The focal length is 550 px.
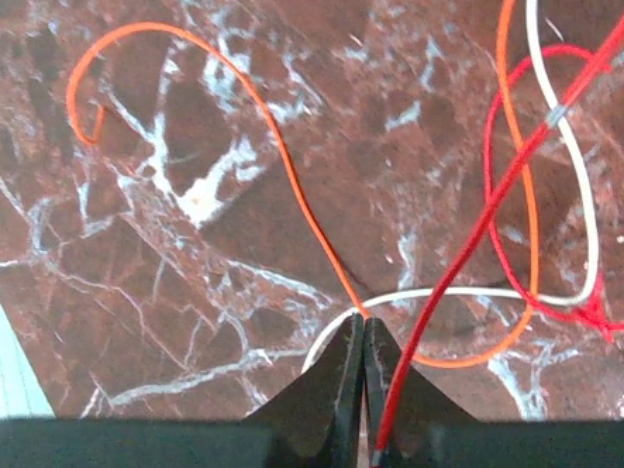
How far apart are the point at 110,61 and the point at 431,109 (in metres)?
0.15

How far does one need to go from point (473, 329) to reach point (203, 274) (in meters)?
0.12

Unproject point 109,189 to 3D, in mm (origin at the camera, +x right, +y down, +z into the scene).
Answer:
(-97, -21, 276)

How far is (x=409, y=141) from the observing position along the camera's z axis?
187 millimetres

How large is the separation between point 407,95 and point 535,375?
0.10m

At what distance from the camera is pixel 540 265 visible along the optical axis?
0.17 m

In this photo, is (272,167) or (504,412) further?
(272,167)

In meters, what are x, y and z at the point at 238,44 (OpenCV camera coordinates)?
(-0.028, -0.072, 0.217)

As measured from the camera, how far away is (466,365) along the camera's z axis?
19.2cm

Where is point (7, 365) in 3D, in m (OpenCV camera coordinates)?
(-0.197, 0.086, 0.373)

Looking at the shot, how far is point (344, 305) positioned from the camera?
0.708 feet

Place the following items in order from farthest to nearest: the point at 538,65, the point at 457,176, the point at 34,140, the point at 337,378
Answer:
the point at 34,140 → the point at 457,176 → the point at 538,65 → the point at 337,378

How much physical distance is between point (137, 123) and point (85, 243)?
3.07 inches

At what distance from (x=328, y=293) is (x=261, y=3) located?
0.11 meters

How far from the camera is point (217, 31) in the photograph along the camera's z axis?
0.726 feet

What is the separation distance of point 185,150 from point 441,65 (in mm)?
118

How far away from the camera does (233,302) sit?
0.25m

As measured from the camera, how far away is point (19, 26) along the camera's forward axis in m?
0.28

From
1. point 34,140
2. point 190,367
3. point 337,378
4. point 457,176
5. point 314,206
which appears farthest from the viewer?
point 34,140

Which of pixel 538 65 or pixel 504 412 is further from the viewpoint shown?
pixel 504 412

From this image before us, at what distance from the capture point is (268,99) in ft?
0.70

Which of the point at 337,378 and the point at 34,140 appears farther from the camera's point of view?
the point at 34,140

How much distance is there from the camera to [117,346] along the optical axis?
30.1cm
